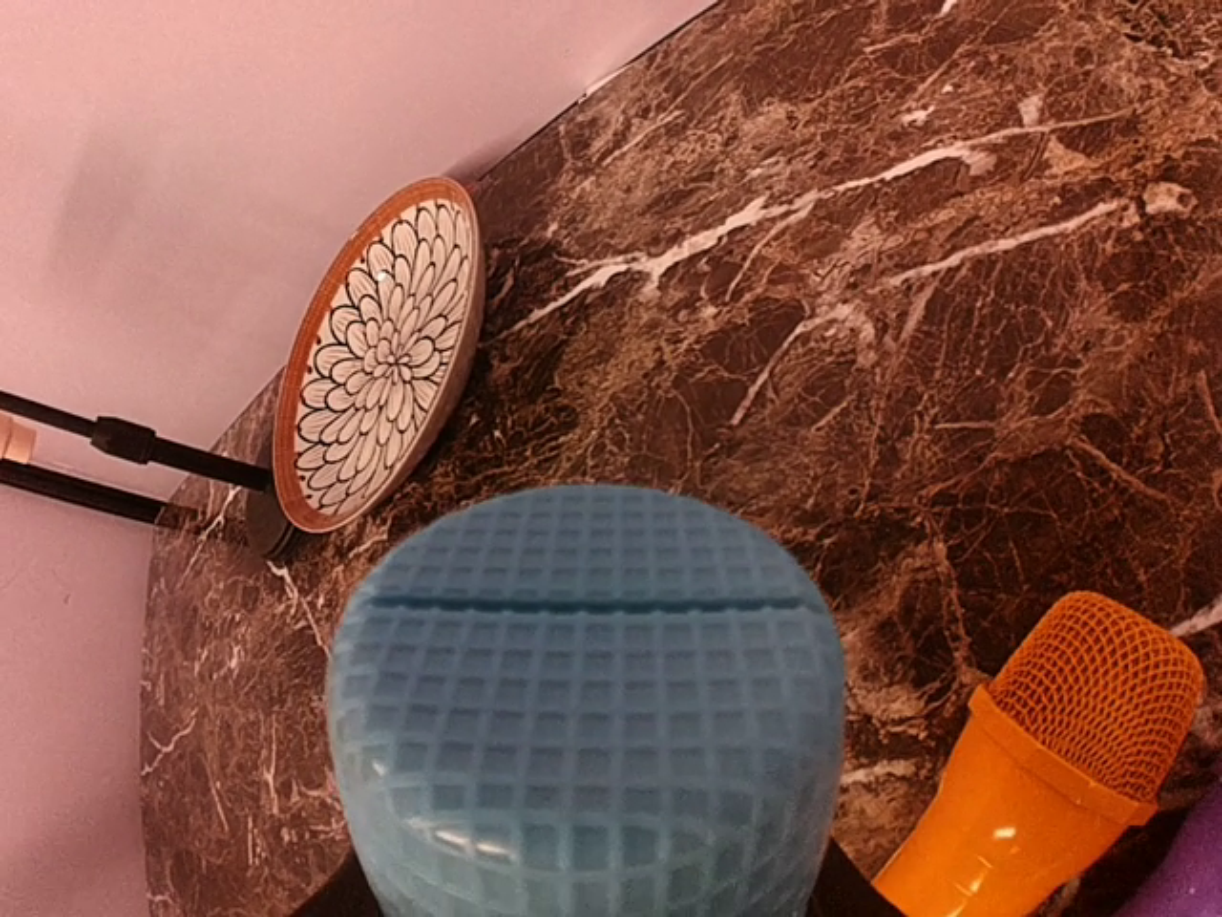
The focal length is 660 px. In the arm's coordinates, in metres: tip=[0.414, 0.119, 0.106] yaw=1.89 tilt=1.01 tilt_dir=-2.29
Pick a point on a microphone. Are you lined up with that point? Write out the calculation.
Microphone: at (587, 679)
Where the gripper would land if lowered straight down: (817, 745)
Offset right in the picture ≈ 0.029 m (measured in the arm's xy plane; from this camera angle, the point appears left of the landing spot)
Offset up in the picture ≈ 0.017 m
Picture right, in the arm's axes = (cos(yaw), sin(yaw)) = (cos(1.89), sin(1.89)) = (-0.314, 0.949)
Picture up, in the arm's axes = (-sin(yaw), cos(yaw)) = (-0.949, -0.314)
Move = offset right * picture right + offset up * picture up = 0.029 * (-0.314, 0.949) + 0.017 * (-0.949, -0.314) = (-0.025, 0.022) m
New position = tip + move = (0.414, 0.119) + (-0.025, 0.022) = (0.389, 0.141) m
Distance to move = sqrt((-0.025)^2 + 0.022^2) = 0.033 m
Lined up (within 0.02 m)? 0.033 >= 0.02, so no
